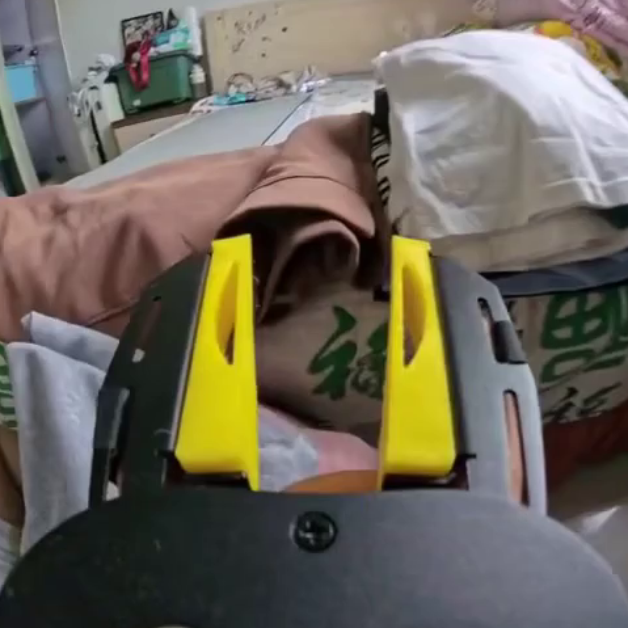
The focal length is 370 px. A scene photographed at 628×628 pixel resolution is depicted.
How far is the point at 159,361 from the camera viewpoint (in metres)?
0.079

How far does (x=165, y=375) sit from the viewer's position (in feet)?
0.251

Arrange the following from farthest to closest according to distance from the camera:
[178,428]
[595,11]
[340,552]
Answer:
[595,11], [178,428], [340,552]

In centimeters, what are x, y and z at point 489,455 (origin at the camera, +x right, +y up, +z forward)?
(3.2, -2.8, 6.3)

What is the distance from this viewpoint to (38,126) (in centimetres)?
210.5

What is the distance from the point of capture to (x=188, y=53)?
6.051 feet

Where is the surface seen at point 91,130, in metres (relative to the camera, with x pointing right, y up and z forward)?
(-1.417, 1.086, 1.868)

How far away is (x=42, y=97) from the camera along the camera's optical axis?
203.7 cm

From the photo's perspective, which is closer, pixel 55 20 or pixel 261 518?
pixel 261 518

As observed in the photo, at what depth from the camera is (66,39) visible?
181.1cm

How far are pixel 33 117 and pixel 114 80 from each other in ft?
2.857

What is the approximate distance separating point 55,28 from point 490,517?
317.9 cm

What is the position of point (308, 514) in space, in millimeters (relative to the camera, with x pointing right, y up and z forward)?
(-1, -31, 53)

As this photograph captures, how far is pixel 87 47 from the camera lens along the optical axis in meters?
1.869

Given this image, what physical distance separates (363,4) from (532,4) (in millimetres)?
1442

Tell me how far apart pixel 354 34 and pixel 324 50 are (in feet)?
0.782

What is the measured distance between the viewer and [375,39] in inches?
78.07

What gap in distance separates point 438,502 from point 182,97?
2.468 metres

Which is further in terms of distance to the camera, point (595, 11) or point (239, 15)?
point (239, 15)

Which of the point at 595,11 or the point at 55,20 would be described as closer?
the point at 595,11

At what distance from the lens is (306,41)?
1972mm

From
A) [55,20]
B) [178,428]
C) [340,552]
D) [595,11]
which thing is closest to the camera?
[340,552]

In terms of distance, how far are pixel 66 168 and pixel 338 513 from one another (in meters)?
3.296
